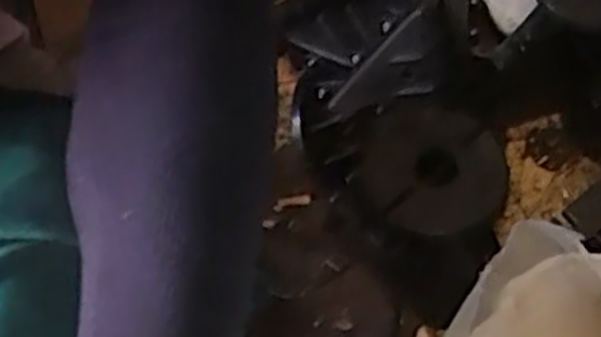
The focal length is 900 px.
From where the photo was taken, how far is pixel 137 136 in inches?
12.26

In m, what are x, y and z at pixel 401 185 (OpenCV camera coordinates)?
(0.078, 0.013, 0.685)

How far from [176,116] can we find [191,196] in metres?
0.038

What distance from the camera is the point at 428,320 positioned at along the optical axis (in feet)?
2.497

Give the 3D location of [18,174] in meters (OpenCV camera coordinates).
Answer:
(-0.120, 0.002, 0.405)

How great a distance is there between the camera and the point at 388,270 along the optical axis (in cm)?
79.1

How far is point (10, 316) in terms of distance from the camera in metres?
0.348

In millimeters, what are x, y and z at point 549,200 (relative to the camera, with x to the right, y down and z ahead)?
(246, 32, 871)

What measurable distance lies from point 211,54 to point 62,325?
112 mm

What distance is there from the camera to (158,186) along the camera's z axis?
0.969 feet

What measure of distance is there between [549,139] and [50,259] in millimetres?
652

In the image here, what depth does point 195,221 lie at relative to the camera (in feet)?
0.929

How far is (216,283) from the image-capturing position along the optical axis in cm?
27.4

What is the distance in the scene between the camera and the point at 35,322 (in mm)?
343

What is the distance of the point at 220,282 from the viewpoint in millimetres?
277

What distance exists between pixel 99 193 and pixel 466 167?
449mm
